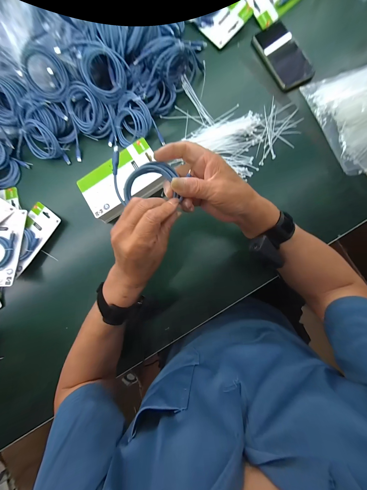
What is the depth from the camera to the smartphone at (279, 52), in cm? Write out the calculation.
Edge pixels: (264, 29), (300, 85)
True size across the view ≈ 15.5 cm
Apparent size = sqrt((300 - 264)^2 + (85 - 29)^2) = 67 px
Focal length ≈ 170 px
Distance = focal length * true size / apparent size = 170 * 15.5 / 67 = 39.3 cm
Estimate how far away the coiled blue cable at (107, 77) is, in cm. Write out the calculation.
Edge pixels: (85, 46), (120, 97)
True size across the view ≈ 13.1 cm
Apparent size = sqrt((120 - 85)^2 + (97 - 46)^2) = 62 px
Distance = focal length * true size / apparent size = 170 * 13.1 / 62 = 35.9 cm
